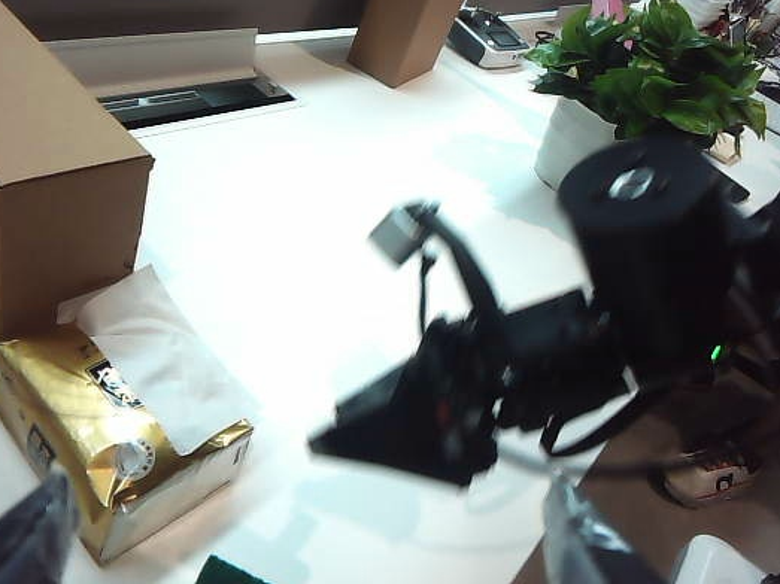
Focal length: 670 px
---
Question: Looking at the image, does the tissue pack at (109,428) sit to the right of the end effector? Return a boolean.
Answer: false

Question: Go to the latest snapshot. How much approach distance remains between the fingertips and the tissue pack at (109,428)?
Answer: 21.9 cm

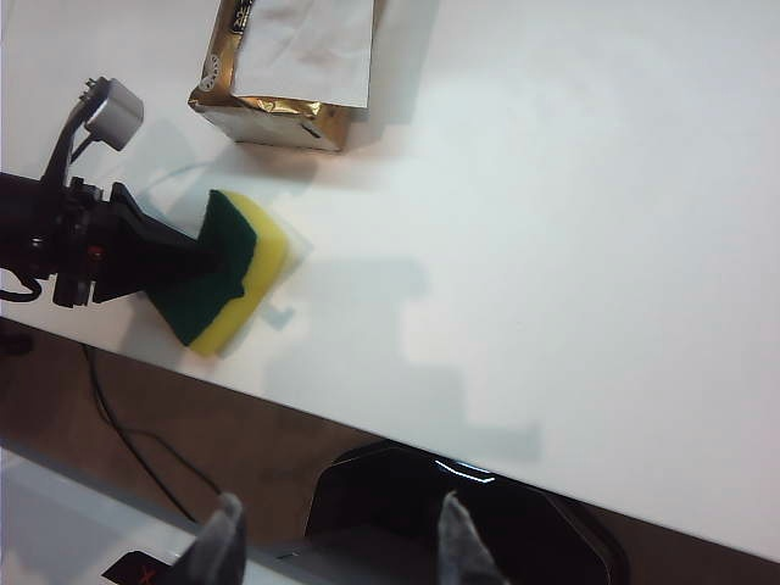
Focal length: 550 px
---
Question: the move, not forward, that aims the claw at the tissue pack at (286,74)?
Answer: left 6.6 cm / up 1.6 cm

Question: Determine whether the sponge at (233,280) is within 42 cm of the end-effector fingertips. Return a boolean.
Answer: true

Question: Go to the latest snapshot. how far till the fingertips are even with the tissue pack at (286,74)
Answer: 30.3 cm

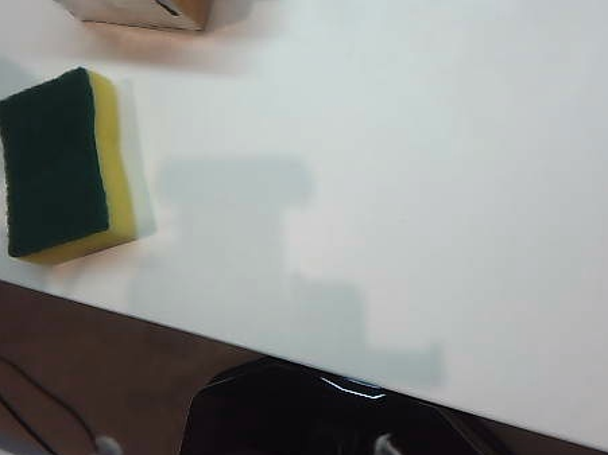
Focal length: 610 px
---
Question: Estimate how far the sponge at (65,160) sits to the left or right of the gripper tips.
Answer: left 14.1 cm

